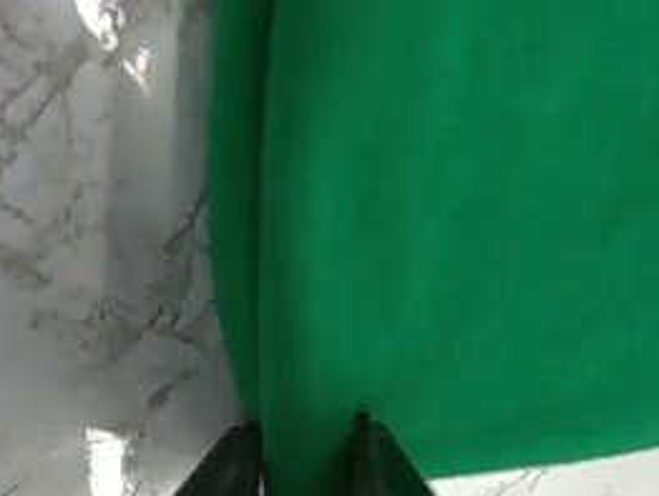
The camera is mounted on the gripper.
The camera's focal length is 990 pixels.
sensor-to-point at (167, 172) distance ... 0.117 m
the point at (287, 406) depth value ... 0.135 m
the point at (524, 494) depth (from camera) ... 0.201 m
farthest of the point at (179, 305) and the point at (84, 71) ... the point at (179, 305)
